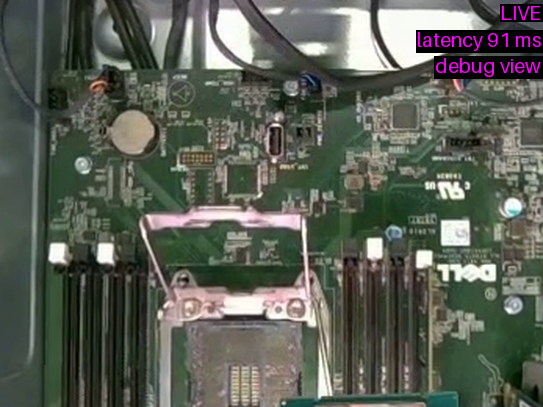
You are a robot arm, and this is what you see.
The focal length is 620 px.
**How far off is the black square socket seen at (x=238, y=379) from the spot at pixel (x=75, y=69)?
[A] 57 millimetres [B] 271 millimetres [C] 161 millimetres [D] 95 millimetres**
C

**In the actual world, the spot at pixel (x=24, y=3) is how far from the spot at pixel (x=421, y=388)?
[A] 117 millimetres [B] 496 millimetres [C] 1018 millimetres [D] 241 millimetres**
D

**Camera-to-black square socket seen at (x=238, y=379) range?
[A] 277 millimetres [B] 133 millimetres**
A

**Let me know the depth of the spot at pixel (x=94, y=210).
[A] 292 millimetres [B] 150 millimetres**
A

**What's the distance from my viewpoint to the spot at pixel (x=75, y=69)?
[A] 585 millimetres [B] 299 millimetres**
B

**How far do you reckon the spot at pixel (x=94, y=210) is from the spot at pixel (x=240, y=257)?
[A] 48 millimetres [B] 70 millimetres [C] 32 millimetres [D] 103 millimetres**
B

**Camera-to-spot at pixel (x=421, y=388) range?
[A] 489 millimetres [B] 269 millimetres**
B

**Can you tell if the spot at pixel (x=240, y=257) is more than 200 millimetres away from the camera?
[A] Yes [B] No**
A

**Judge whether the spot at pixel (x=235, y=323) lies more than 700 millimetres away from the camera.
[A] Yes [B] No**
B

